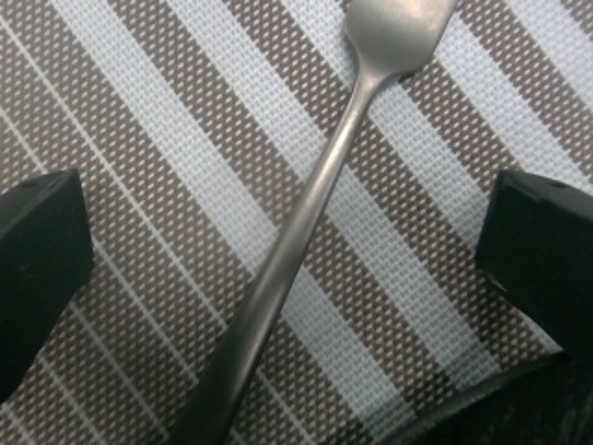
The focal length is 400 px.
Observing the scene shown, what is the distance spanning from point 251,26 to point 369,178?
47 millimetres

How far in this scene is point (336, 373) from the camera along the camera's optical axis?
0.310 feet

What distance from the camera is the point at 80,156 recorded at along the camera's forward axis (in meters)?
0.091

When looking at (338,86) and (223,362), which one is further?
(338,86)

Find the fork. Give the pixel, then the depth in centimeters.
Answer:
[302,223], 8.6 centimeters

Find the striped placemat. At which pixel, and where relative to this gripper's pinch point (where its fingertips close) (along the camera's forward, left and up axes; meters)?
(145,139), offset (-0.015, 0.031, 0.015)

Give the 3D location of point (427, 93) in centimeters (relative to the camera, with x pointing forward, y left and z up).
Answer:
(10.2, -3.2, 3.2)

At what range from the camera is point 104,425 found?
0.088 m

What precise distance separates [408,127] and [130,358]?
0.086 m

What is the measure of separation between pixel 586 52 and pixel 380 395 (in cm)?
9.8

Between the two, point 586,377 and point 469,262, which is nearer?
point 586,377

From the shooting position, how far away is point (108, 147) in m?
0.092

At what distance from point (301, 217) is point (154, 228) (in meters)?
0.035

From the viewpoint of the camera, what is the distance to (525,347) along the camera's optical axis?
0.100m

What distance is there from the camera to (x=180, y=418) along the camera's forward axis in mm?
76

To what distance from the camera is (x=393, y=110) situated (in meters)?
0.101

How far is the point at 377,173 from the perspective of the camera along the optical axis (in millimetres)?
99

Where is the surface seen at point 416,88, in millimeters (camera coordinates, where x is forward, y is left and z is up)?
(102, -29, 33)

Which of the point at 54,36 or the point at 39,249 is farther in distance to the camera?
the point at 54,36
